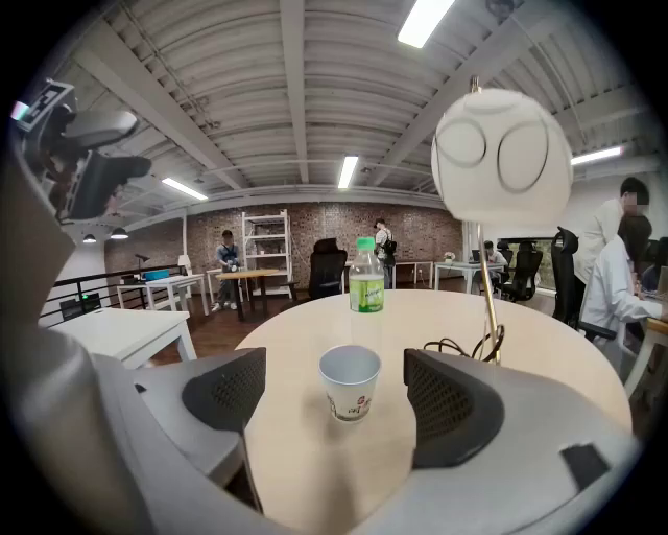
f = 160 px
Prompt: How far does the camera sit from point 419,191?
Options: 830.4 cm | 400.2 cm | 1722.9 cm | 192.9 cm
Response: 400.2 cm

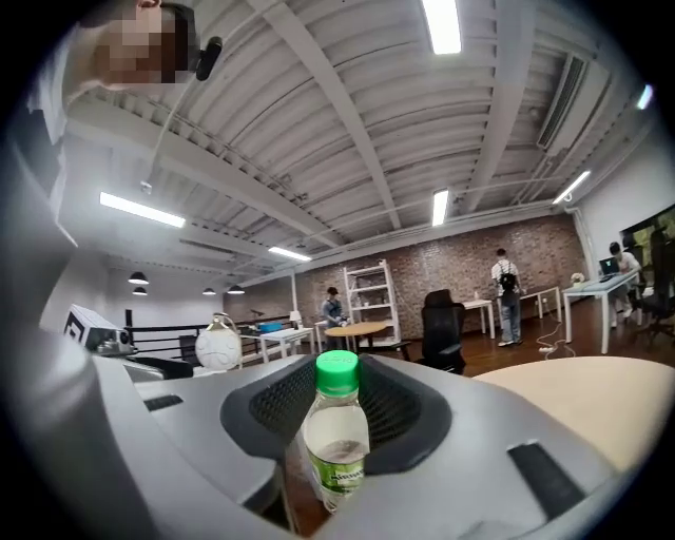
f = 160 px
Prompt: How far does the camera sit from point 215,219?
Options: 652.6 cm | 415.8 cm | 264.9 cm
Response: 264.9 cm

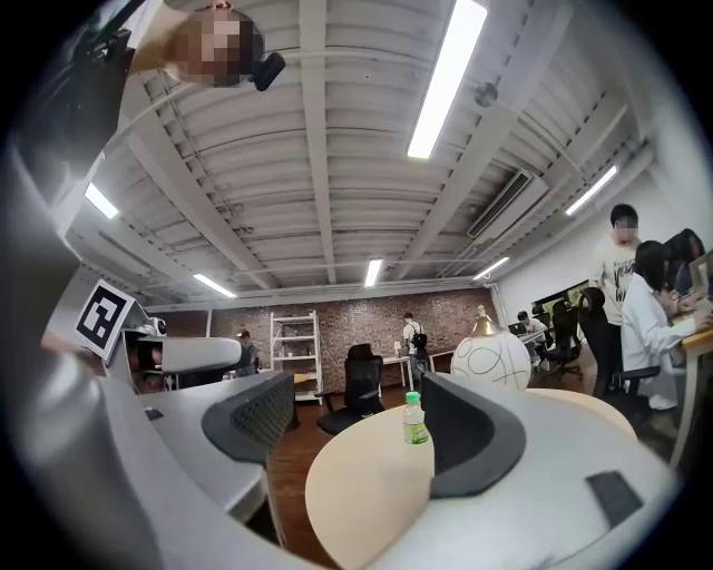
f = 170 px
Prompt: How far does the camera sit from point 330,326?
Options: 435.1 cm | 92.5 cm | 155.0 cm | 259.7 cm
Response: 435.1 cm

